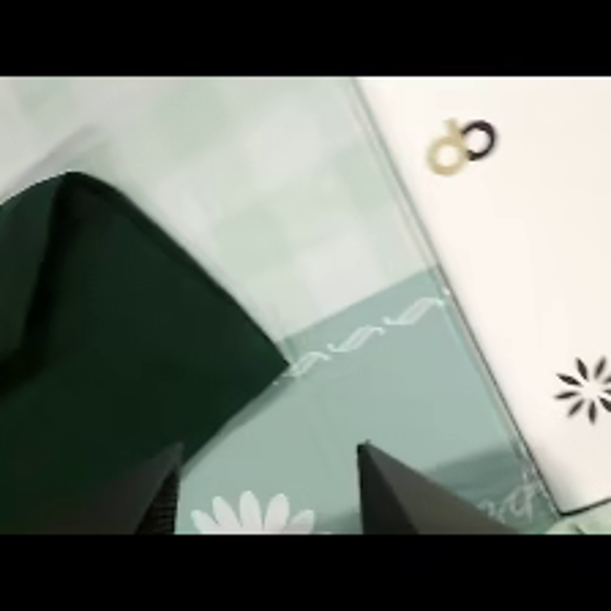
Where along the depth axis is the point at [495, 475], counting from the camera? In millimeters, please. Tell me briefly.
Looks like 349 millimetres.
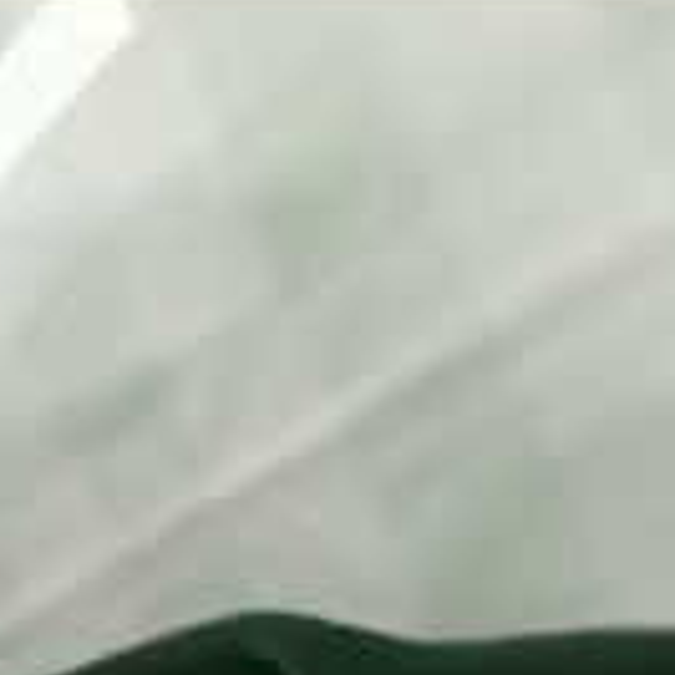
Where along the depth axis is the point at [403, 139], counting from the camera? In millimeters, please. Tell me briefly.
Looks like 219 millimetres.
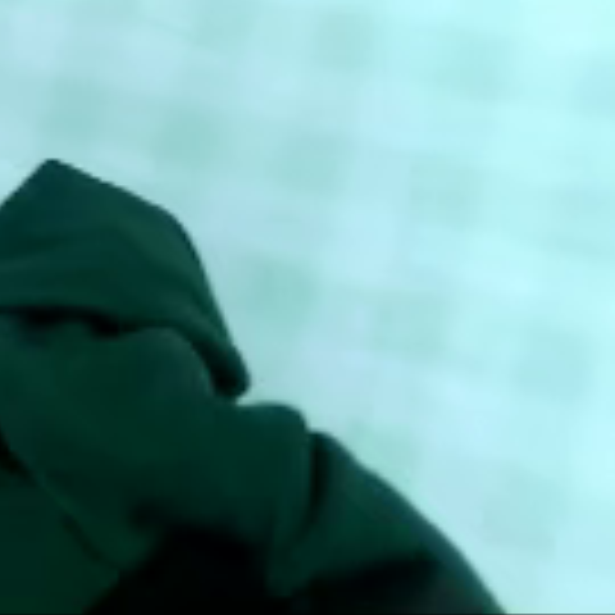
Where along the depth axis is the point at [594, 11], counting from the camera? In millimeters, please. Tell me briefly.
Looks like 622 millimetres.
